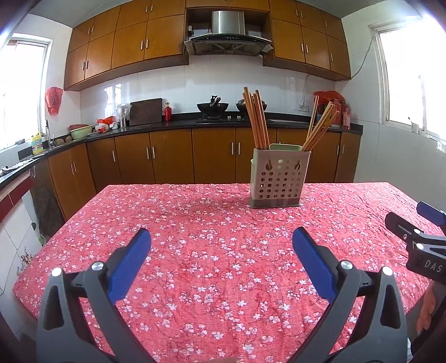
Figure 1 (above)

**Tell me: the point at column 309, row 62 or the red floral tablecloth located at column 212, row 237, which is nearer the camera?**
red floral tablecloth located at column 212, row 237

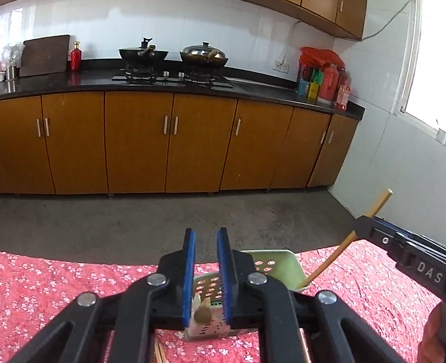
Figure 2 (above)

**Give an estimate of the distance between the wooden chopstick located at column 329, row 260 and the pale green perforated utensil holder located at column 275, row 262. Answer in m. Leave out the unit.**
0.077

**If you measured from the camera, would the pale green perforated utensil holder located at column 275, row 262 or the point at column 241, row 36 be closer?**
pale green perforated utensil holder located at column 275, row 262

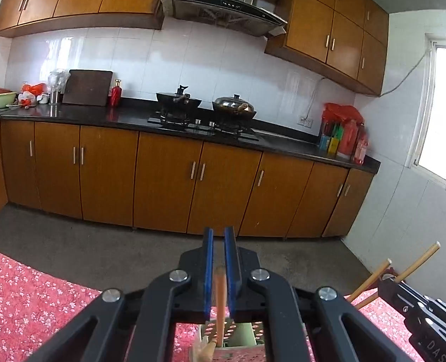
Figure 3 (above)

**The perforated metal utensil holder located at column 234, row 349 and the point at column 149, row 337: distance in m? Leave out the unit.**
0.198

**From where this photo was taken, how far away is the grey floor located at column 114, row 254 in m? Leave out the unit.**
1.185

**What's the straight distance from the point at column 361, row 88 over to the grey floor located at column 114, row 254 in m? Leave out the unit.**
2.441

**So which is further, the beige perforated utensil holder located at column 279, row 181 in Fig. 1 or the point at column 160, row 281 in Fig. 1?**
beige perforated utensil holder located at column 279, row 181 in Fig. 1

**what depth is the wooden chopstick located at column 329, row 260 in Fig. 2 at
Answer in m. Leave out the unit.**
0.211

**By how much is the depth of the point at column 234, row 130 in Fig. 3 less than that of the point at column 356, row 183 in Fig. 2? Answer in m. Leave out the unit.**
0.327

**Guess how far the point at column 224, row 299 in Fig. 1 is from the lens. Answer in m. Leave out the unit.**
0.187

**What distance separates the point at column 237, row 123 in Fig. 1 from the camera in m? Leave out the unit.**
1.415

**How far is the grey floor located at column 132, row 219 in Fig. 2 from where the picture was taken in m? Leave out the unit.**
1.297

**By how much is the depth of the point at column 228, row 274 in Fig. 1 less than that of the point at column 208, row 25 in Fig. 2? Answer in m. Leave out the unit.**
1.224

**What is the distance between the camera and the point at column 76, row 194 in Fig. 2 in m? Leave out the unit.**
1.333

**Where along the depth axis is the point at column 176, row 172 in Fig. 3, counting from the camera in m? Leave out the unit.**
1.299

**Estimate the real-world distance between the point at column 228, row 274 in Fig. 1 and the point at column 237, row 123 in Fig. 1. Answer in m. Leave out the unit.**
1.352

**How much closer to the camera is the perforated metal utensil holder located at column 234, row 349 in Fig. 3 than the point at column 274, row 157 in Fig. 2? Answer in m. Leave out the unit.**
1.438

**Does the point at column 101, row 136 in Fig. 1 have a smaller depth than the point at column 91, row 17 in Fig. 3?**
No.

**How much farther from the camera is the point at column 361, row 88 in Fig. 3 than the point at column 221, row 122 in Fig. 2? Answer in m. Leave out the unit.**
0.280

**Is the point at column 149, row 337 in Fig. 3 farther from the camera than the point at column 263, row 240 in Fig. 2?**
No.

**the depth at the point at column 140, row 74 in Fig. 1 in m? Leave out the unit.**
1.620

